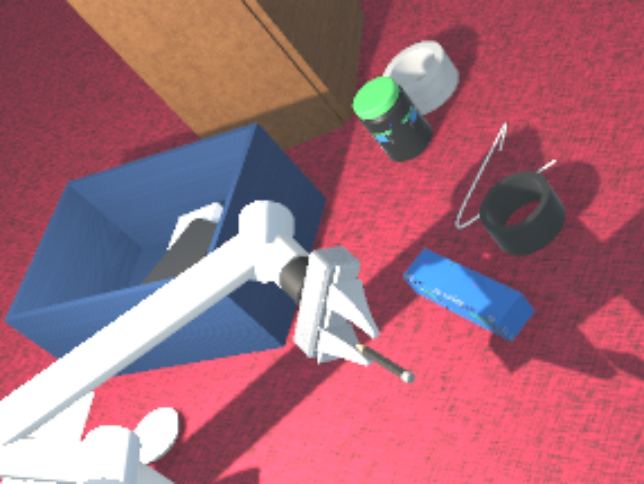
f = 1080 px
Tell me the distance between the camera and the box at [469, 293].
1.26 m
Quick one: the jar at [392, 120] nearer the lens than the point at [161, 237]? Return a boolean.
True
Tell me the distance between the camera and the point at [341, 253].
1.10 m
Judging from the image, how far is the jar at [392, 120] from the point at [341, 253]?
0.43 m
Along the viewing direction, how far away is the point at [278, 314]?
1.46 m
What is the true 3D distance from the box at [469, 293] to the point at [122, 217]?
0.70 m
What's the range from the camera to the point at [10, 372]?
1.82 m
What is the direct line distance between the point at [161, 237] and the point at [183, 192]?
0.14 m
